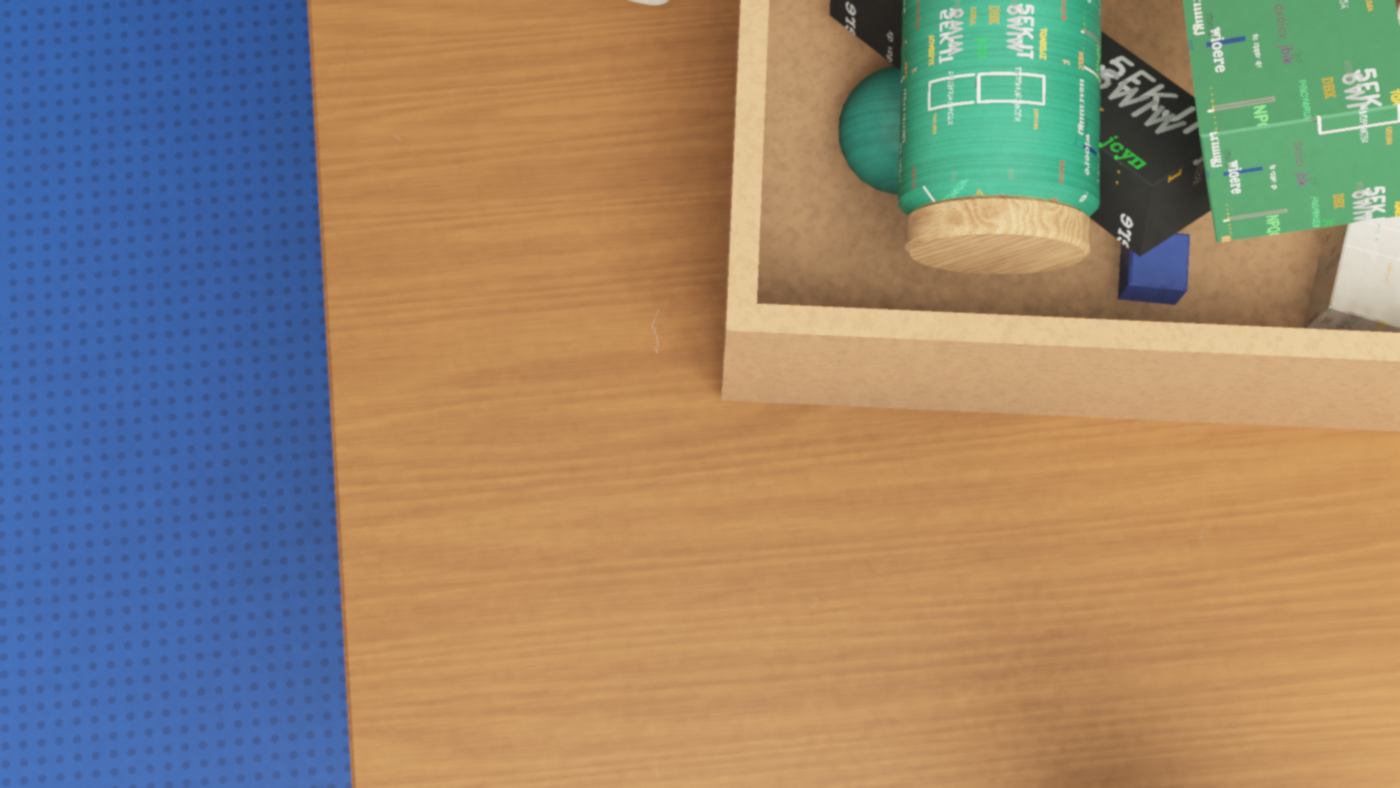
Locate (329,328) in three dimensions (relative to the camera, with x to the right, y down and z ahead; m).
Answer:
(-0.165, -0.029, 0.938)

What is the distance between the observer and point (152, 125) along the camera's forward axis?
64.79 inches

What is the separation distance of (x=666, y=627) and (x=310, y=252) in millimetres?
797

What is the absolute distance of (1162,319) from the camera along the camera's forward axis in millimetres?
938

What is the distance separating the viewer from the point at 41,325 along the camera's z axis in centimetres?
160.8

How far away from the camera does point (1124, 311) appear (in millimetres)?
939

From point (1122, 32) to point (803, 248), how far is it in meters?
0.181

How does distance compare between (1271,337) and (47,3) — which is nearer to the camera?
(1271,337)

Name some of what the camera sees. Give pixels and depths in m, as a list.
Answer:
- jar (999, 133): 0.793 m

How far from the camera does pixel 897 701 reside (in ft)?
2.960

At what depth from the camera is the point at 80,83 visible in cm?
165.3

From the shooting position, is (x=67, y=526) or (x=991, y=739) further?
(x=67, y=526)

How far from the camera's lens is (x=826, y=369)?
0.868 metres

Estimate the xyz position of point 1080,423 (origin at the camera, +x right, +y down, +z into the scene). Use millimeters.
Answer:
(168, 13, 930)

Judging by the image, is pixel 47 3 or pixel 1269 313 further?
pixel 47 3

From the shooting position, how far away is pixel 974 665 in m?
0.906

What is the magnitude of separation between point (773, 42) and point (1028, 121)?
8.03 inches

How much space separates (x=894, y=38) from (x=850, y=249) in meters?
0.099
